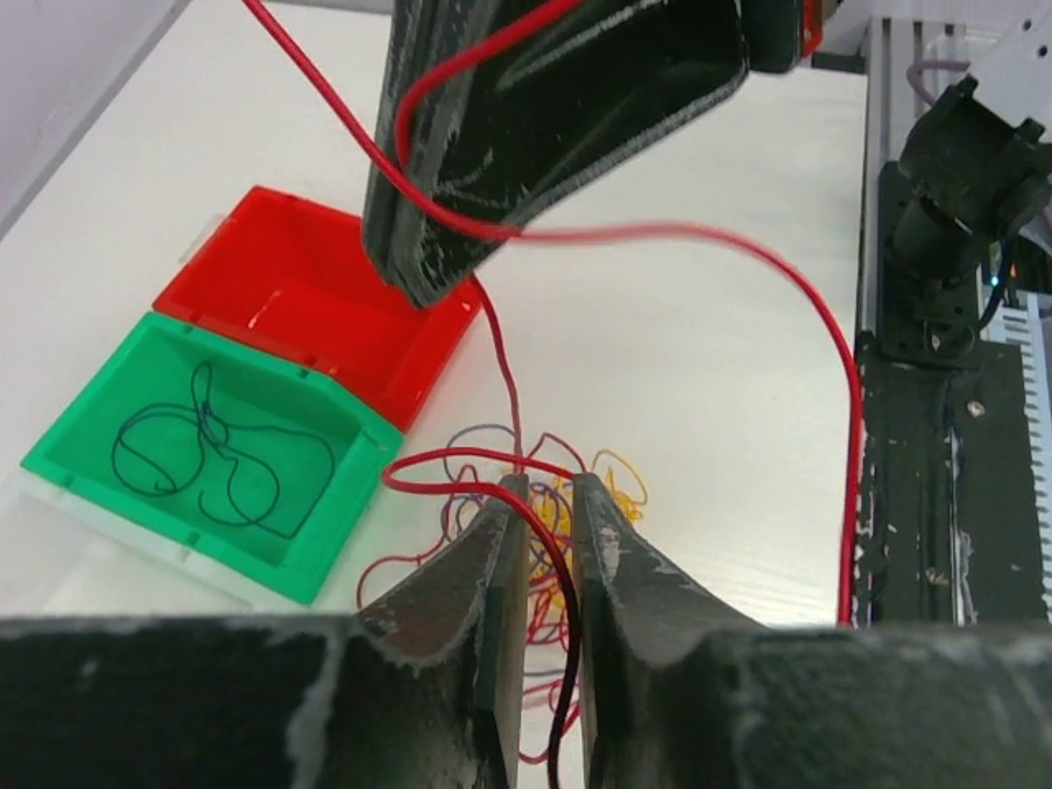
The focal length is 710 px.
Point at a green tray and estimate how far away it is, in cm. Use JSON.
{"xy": [211, 439], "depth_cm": 49.3}
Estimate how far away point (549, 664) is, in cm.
41.6
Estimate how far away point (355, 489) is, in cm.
43.8
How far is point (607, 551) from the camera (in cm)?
9.9
